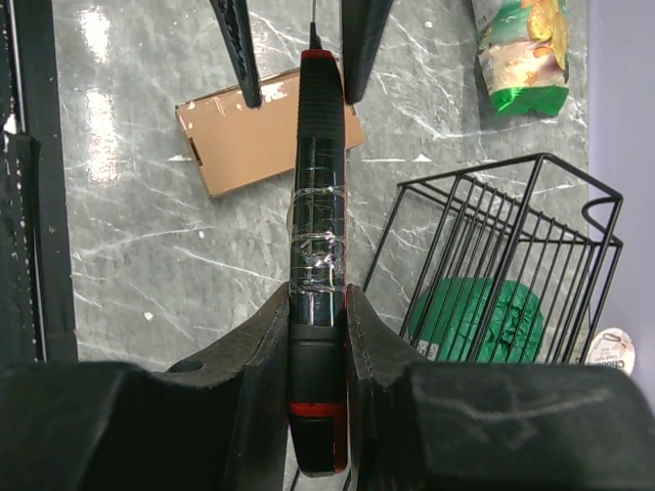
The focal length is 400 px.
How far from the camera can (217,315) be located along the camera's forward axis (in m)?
0.467

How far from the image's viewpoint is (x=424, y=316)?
0.481 m

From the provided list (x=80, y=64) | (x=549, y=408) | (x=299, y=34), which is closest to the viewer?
(x=549, y=408)

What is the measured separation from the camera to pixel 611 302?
0.602m

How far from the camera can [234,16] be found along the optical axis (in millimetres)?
114

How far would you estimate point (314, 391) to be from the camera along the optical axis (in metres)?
0.041

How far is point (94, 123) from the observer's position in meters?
0.422

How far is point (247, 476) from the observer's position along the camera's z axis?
5.1cm

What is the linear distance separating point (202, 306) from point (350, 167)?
24.4 cm

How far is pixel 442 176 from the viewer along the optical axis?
422 millimetres

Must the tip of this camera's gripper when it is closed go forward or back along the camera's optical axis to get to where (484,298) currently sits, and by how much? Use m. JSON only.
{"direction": "forward", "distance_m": 0.272}

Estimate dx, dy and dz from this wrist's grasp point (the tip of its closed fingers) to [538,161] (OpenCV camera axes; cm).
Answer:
(15.3, -7.8, 14.1)

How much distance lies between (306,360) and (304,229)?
0.044 metres

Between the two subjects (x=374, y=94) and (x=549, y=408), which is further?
(x=374, y=94)

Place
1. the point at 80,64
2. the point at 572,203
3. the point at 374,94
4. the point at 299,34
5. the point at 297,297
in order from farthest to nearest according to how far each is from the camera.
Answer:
the point at 572,203
the point at 374,94
the point at 299,34
the point at 80,64
the point at 297,297

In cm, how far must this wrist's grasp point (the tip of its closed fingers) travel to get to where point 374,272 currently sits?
37.6

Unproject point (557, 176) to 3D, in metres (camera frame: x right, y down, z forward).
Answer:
(0.333, -0.100, 0.599)

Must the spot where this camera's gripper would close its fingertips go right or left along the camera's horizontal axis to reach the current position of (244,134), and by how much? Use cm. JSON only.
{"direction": "left", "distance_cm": 8.9}

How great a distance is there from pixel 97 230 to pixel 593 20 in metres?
0.740

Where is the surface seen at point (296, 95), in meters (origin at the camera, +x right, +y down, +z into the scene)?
(-0.042, -0.157, 0.428)

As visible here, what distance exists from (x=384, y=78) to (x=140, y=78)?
0.287 metres

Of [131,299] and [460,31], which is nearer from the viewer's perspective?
[131,299]

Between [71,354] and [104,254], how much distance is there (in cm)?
11.3

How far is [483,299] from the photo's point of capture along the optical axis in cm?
42.1

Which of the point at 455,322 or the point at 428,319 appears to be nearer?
the point at 455,322

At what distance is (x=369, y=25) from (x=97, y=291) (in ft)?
1.393

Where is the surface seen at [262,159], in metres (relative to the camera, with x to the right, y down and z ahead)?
(-0.076, -0.088, 0.420)
